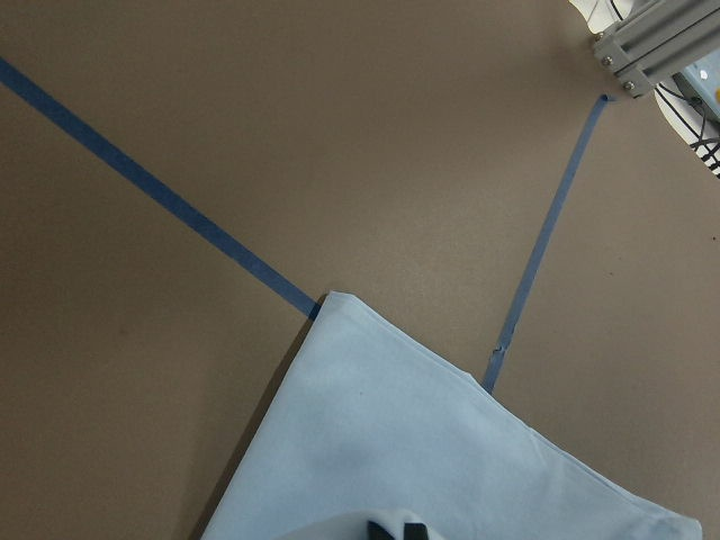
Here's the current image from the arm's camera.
Q: Tell me the distance from the viewpoint to the spot at (160,176).
A: 27.3 cm.
Q: Would you say the spot at (549,424) lies more than 60 cm from where the camera is? Write 1 for yes and 0 for no.
A: 0
Q: Which one is more distant from the lens: the spot at (551,134) or the spot at (375,390)?
A: The spot at (551,134).
